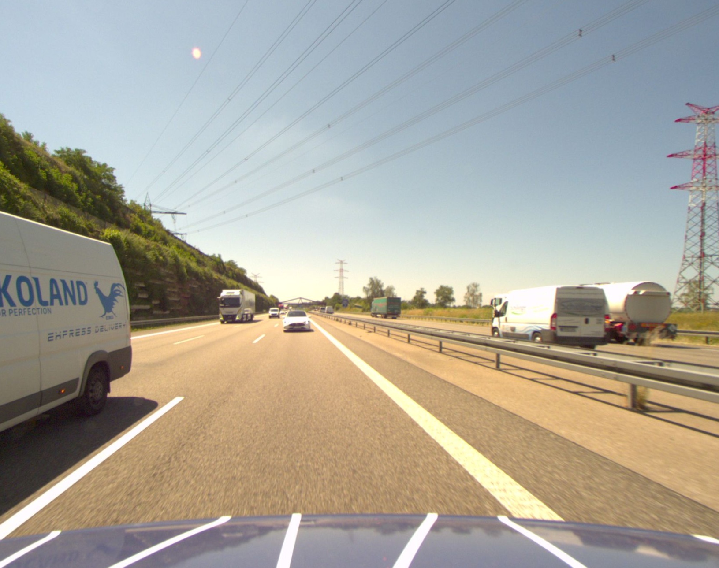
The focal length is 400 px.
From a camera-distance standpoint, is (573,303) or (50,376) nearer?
(50,376)

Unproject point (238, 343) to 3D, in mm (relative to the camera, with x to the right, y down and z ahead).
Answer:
(-6087, 2898, 18828)

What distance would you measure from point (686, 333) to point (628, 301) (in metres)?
1.99

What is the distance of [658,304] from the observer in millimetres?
13020

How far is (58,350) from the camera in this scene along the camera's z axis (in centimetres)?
444

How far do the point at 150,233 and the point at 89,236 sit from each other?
29661 mm

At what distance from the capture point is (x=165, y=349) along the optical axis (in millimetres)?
15836

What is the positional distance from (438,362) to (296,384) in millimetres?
5163

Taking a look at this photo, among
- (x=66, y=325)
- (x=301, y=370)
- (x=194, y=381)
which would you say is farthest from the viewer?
(x=301, y=370)

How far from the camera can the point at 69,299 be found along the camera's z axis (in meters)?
4.83

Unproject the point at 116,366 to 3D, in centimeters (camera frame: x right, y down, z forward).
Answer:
(-403, 135, 595)

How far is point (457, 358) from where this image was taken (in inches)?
516

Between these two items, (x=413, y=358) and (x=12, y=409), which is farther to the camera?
(x=413, y=358)

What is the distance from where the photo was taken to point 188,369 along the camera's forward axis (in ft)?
34.7

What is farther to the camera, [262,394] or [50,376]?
[262,394]

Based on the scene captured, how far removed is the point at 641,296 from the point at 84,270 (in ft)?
46.5

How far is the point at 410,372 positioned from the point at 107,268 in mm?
7185

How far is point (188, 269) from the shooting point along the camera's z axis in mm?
59740

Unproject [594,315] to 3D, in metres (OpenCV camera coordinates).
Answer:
(6.94, 1.02, 13.56)

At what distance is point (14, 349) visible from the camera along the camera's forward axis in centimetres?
369

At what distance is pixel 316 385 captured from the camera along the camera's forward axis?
8.32m

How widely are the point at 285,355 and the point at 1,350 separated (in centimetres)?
1043

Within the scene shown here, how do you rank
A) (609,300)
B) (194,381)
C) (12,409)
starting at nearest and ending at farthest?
(12,409) < (194,381) < (609,300)
